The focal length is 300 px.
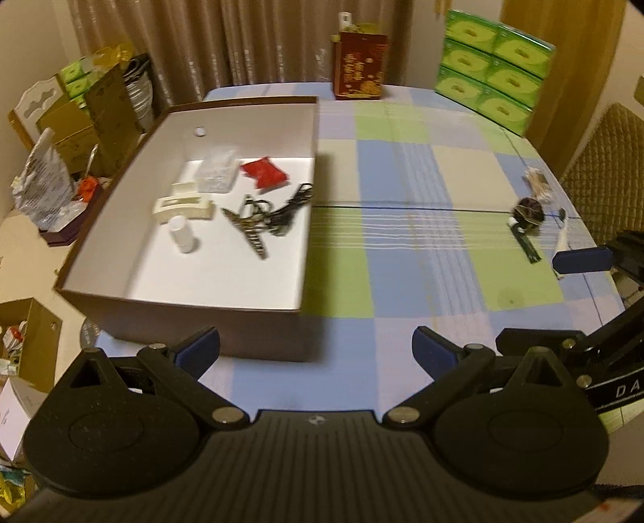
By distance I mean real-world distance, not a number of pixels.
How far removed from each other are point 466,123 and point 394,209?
0.373 m

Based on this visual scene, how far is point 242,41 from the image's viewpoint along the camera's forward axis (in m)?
1.183

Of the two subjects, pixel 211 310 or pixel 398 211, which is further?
pixel 398 211

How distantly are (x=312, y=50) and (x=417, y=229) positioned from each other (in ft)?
4.602

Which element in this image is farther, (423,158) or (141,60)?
(141,60)

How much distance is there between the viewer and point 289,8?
3.587ft

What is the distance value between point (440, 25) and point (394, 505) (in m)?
1.285

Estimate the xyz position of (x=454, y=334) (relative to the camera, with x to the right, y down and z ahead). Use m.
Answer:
(0.155, 0.088, 0.304)

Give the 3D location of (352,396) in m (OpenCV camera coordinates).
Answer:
(0.035, 0.136, 0.268)

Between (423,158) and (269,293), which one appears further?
(423,158)

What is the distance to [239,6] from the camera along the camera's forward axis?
1.021 meters

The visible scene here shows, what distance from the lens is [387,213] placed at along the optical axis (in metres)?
0.414

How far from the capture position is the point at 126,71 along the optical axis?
3.348 ft

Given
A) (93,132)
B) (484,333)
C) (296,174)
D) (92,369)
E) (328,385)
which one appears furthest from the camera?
(93,132)

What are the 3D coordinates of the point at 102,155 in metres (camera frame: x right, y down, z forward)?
(-0.815, -0.382, 0.880)

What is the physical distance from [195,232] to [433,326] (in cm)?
33.0

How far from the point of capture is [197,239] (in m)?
0.385

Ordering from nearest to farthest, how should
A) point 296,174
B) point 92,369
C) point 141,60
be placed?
point 92,369 → point 296,174 → point 141,60

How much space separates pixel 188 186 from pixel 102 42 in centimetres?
169.5

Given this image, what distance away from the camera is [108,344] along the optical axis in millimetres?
289

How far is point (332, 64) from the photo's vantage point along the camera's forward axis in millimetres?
581

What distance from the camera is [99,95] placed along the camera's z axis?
0.795m

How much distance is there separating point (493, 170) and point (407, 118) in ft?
0.712
